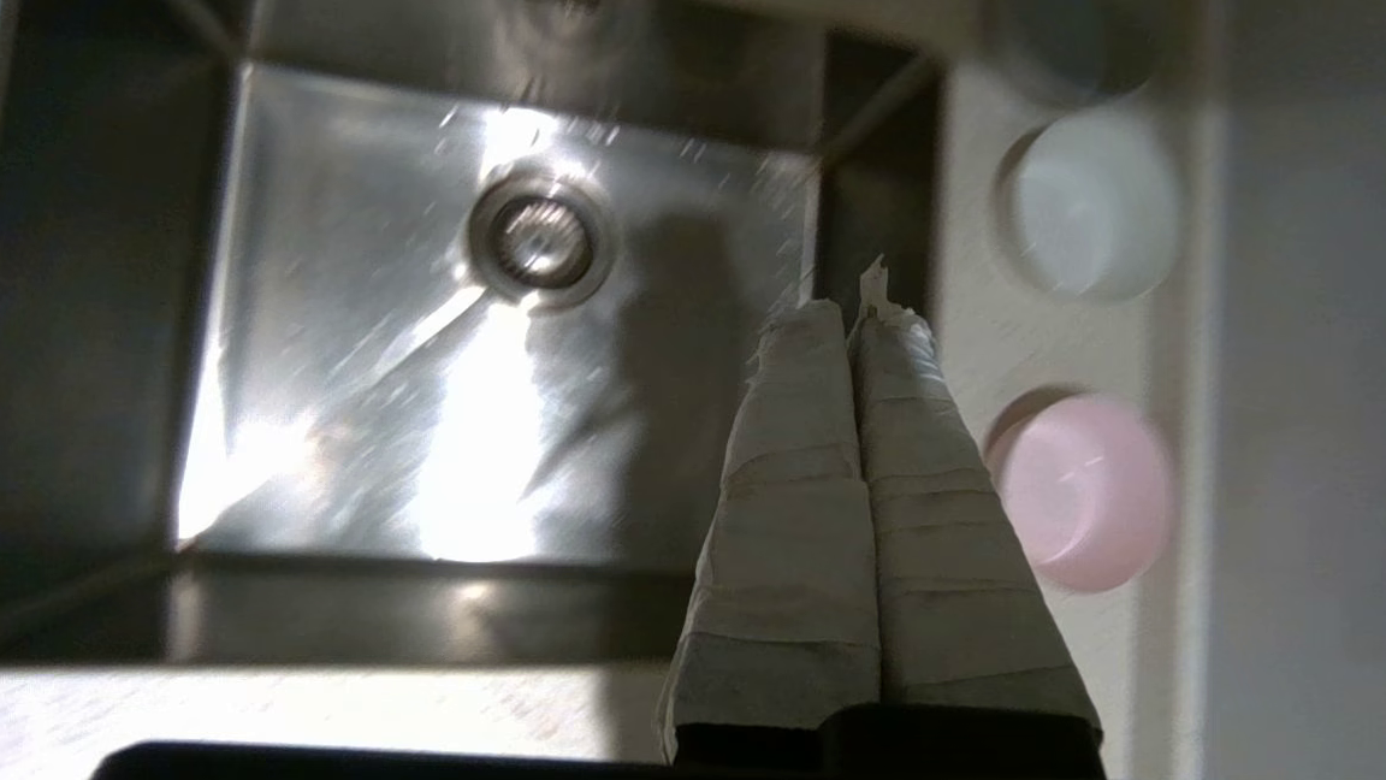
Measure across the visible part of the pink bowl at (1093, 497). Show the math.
Real size: about 12.5 cm
Edges: (1050, 398), (1130, 580)
Size in the image = sqrt((1130 - 1050)^2 + (580 - 398)^2) = 199 px
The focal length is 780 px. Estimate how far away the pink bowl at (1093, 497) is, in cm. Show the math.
Distance from the camera = focal length * real size / size in the image = 780 * 12.5 / 199 = 49.0 cm
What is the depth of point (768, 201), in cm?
68.0
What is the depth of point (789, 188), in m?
0.685
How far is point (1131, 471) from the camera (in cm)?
49.2
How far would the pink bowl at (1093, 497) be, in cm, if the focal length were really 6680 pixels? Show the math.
Distance from the camera = focal length * real size / size in the image = 6680 * 12.5 / 199 = 419.6 cm
